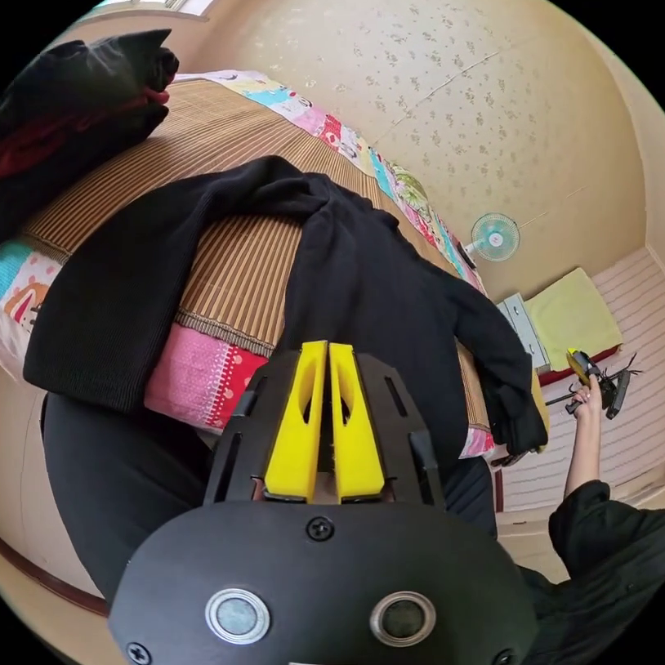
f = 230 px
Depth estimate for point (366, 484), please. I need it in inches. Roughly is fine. It's about 2 inches away.
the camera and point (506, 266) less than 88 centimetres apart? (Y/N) N
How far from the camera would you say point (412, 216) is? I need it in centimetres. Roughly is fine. Depth: 119 centimetres.
